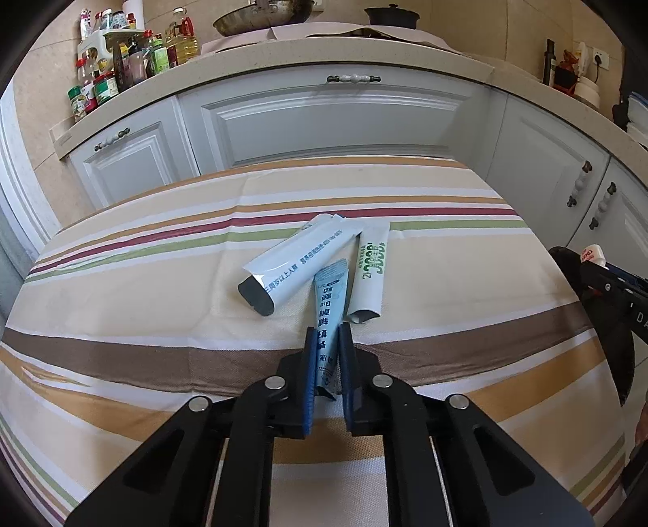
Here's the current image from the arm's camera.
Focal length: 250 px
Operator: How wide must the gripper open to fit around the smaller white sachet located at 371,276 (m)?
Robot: Looks like 0.02 meters.
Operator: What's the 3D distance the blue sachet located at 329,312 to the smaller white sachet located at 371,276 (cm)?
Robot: Looks like 4 centimeters.
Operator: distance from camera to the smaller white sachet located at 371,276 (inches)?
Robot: I'd estimate 6 inches.
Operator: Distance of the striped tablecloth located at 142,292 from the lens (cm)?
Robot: 16 centimeters, roughly.
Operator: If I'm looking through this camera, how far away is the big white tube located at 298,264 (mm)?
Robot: Looks like 142 millimeters.
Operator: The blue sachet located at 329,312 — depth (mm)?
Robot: The depth is 127 millimeters.
